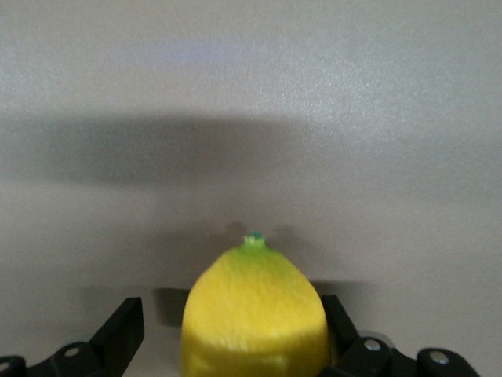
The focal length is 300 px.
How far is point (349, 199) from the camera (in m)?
0.140
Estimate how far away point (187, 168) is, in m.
0.138
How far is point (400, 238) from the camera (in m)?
0.144
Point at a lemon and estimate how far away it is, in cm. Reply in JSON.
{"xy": [255, 317], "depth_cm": 10.5}
